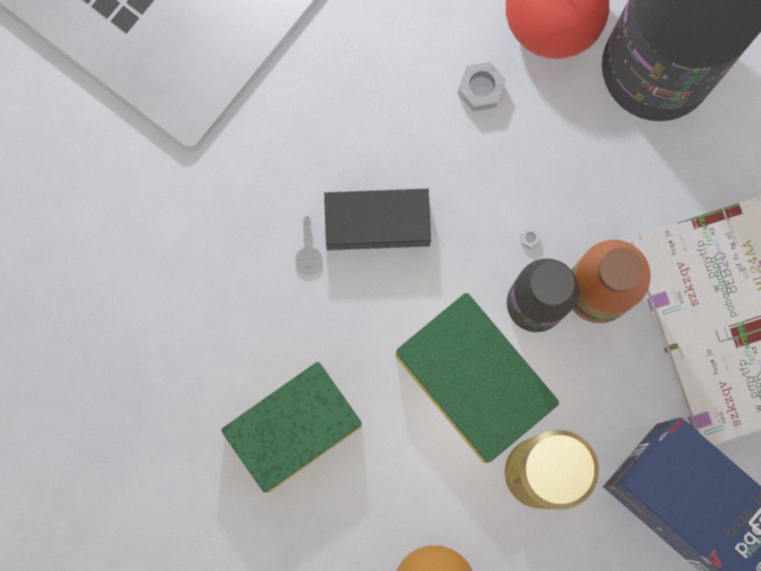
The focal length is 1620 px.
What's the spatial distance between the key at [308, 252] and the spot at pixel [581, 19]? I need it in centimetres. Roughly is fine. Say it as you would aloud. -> Twenty-seven centimetres
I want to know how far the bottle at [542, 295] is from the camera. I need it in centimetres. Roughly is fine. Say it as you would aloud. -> One hundred twelve centimetres
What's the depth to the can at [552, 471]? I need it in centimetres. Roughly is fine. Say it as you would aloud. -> One hundred eight centimetres
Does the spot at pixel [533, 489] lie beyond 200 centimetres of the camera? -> No
